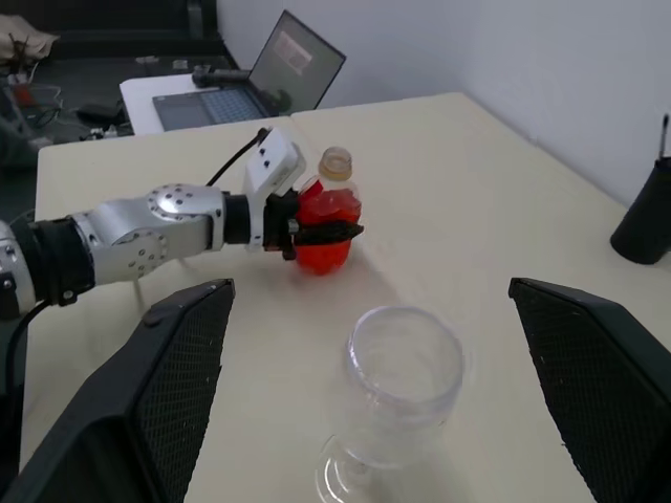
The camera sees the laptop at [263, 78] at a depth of 106.2 cm.
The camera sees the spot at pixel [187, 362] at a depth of 7.3 cm.
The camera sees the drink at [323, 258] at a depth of 44.2 cm.
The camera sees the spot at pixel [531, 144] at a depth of 75.4 cm.
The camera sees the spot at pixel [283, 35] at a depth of 103.3 cm.
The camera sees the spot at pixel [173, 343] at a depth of 6.8 cm.
